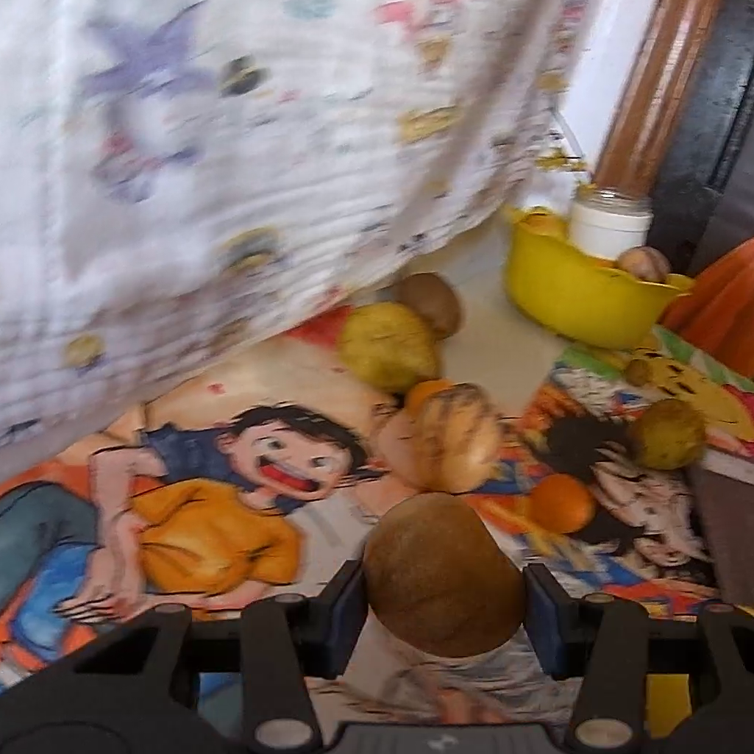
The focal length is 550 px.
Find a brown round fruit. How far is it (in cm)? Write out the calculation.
Pixel: (429, 296)
Opposite edges: (406, 276), (459, 327)
Apparent size = √((459 − 406)² + (327 − 276)²) = 74 px
Real size ≈ 5.9 cm
Distance = focal length × real size / apparent size = 550 × 5.9 / 74 = 43.9 cm
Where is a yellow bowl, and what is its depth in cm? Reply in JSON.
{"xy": [571, 292], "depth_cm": 48.4}
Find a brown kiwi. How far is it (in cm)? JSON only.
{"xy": [440, 584], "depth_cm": 12.5}
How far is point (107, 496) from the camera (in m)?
0.200
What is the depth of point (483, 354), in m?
0.450
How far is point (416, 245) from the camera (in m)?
0.384
